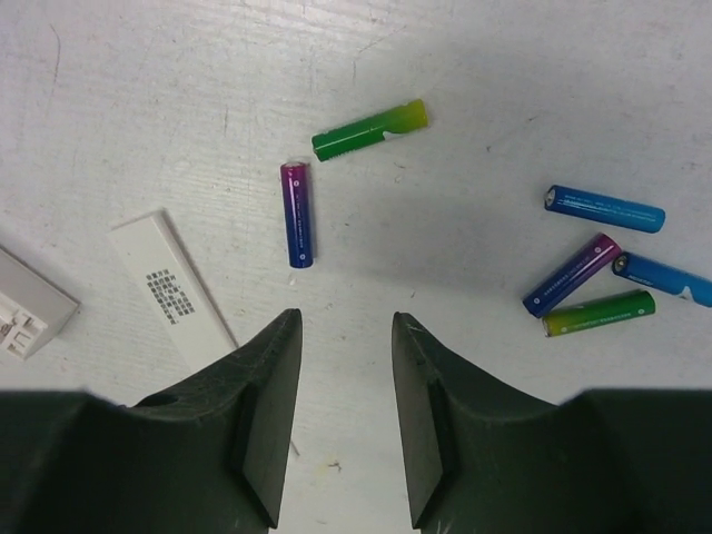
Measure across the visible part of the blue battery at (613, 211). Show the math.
Physical size ≈ 4.5 cm
Endpoints: (544, 196), (664, 222)
Size in pixels = √((664 − 544)² + (222 − 196)²) = 123 px
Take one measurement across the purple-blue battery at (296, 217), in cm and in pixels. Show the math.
Physical size ≈ 4.3 cm
Endpoints: (293, 162), (300, 268)
Size in pixels = √((300 − 293)² + (268 − 162)²) = 106 px
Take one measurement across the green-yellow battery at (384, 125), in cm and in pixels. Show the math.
Physical size ≈ 4.3 cm
Endpoints: (313, 149), (426, 112)
Size in pixels = √((426 − 313)² + (149 − 112)²) = 119 px
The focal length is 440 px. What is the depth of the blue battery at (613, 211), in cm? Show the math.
Distance = focal length × physical size / size in pixels = 440 × 4.5 / 123 = 16.1 cm
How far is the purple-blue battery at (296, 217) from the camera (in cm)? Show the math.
Distance = focal length × physical size / size in pixels = 440 × 4.3 / 106 = 17.8 cm
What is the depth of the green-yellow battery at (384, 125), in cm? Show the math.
Distance = focal length × physical size / size in pixels = 440 × 4.3 / 119 = 15.9 cm
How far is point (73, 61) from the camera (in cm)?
16.6
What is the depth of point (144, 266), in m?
0.19
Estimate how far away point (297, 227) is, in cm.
17.7
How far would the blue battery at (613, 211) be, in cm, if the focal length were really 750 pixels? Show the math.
Distance = focal length × physical size / size in pixels = 750 × 4.5 / 123 = 27.4 cm
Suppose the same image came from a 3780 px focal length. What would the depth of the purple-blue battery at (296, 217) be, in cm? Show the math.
Distance = focal length × physical size / size in pixels = 3780 × 4.3 / 106 = 153.3 cm
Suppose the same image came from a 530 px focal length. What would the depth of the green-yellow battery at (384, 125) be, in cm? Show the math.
Distance = focal length × physical size / size in pixels = 530 × 4.3 / 119 = 19.2 cm
